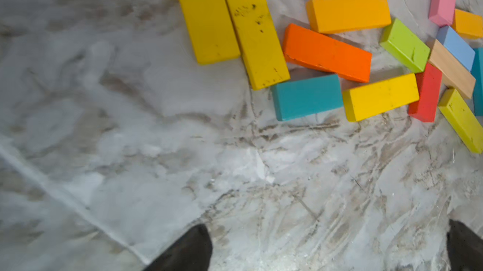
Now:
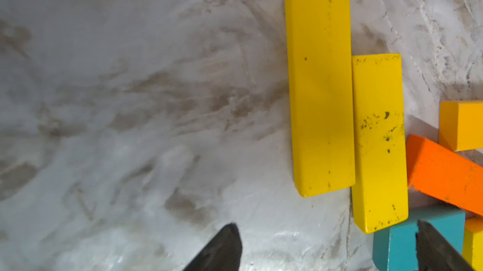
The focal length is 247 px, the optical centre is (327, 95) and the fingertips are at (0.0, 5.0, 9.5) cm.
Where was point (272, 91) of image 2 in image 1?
[166, 2]
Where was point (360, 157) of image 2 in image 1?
[239, 35]
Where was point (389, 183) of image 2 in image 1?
[267, 53]
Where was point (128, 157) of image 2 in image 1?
[64, 49]
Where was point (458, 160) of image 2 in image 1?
[322, 38]
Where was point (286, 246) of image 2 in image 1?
[203, 110]
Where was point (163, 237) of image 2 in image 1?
[103, 104]
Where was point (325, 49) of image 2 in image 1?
out of view
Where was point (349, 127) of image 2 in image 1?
[225, 15]
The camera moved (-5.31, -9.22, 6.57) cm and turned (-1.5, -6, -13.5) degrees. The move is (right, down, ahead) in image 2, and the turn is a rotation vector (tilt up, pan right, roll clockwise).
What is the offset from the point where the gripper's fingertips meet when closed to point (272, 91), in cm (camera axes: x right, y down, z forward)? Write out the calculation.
Same point in image 1: (166, 2)
Lens distortion: small
Without the rotation = (166, 2) rotated by (1.5, 6, 13.5) degrees = (224, -31)
Disparity in y = -31 - 91 = -122 px
Pixels from centre = -31 - 95 = -126 px
Depth = (focal length × move down - pixels from centre × move ahead) / disparity = (247 × (-9.22) - (-126) × 6.57) / (-122) = (-2277.34 - (-827.82)) / (-122) = -1449.52 / (-122) = 11.9 cm
Right of the camera = (x - centre x) × depth / focal length = (272 - 327) × 11.9 / 247 = -2.6 cm
Down from the camera = (y - centre y) × depth / focal length = (91 - 95) × 11.9 / 247 = -0.2 cm
Offset = (right, down, depth) - fingertips = (-2.6, -0.2, 11.9) - (0.0, 5.0, 9.5) = (-2.6, -5.2, 2.4) cm
Would closing now pinch that exact spot? no
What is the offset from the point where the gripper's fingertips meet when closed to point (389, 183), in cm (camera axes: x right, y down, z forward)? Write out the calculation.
Same point in image 1: (267, 53)
Lens distortion: small
Without the rotation = (267, 53) rotated by (1.5, 6, 13.5) degrees = (305, 37)
Disparity in y = 37 - 183 = -146 px
Pixels from centre = 37 - 95 = -58 px
Depth = (focal length × move down - pixels from centre × move ahead) / disparity = (247 × (-9.22) - (-58) × 6.57) / (-146) = (-2277.34 - (-381.06)) / (-146) = -1896.28 / (-146) = 13.0 cm
Right of the camera ≈ 3.2 cm
Down from the camera ≈ 4.3 cm
Offset = (right, down, depth) - fingertips = (3.2, 4.3, 13.0) - (0.0, 5.0, 9.5) = (3.2, -0.7, 3.5) cm
Would closing now pinch that exact spot? no
